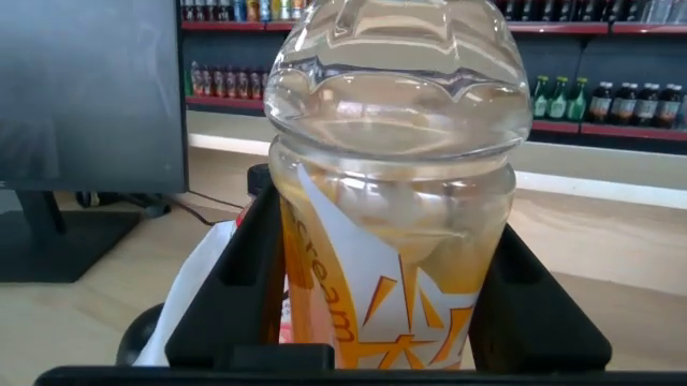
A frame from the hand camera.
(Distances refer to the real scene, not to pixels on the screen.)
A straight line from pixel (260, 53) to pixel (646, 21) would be one hundred sixty-eight centimetres long.
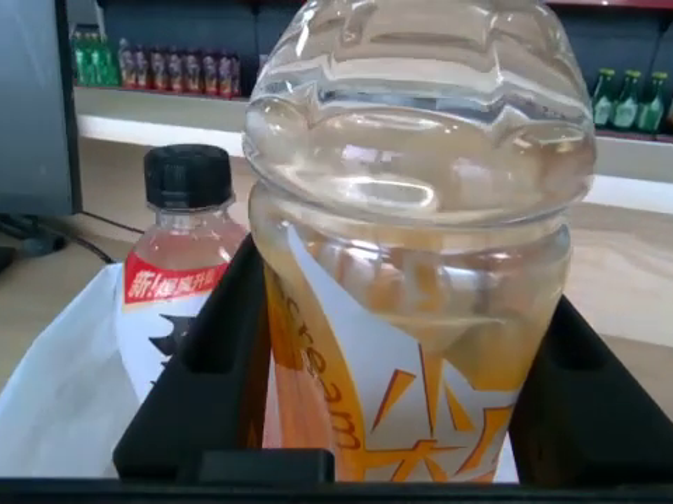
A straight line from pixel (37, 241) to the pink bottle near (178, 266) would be forty-five centimetres long.
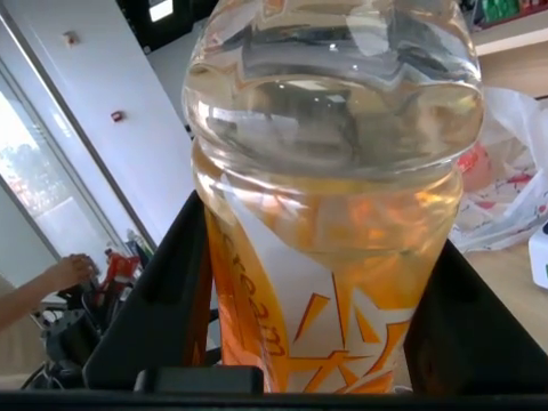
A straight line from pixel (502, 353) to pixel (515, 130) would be sixty centimetres long.
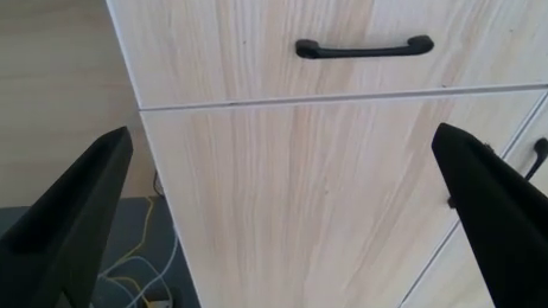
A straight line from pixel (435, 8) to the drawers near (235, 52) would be nineteen centimetres long.
